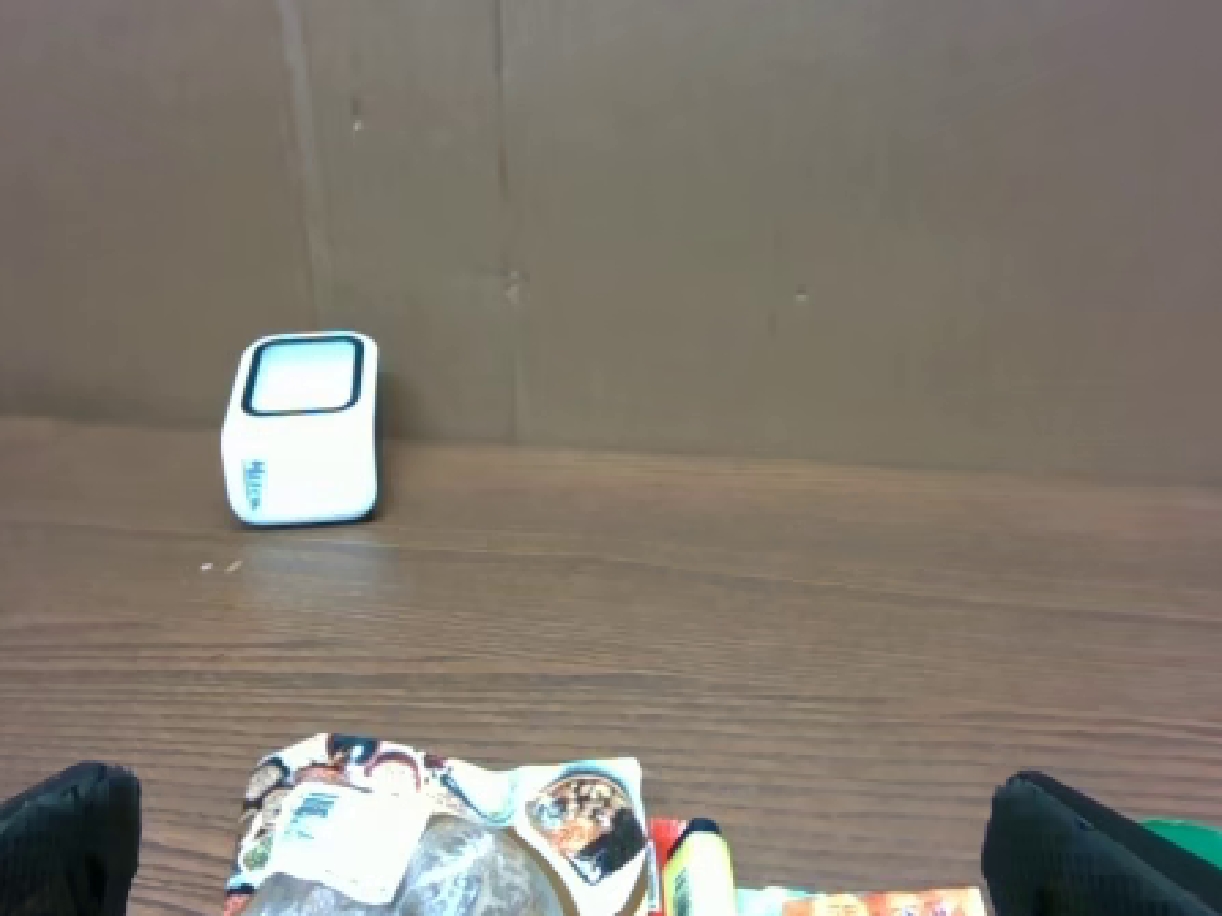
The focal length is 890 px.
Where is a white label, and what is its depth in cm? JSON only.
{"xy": [345, 829], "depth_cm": 28.5}
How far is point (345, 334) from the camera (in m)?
0.60
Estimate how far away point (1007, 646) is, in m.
0.42
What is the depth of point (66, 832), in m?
0.08
